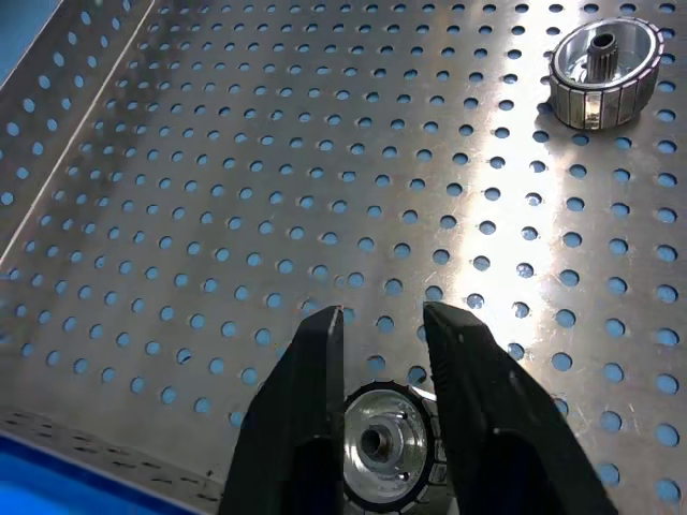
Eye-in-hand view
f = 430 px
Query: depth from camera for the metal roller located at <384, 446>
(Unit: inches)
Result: Somewhere near 5.0 inches.
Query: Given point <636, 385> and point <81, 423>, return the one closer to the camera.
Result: Should be point <636, 385>.
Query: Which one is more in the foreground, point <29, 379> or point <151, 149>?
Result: Point <29, 379> is closest.
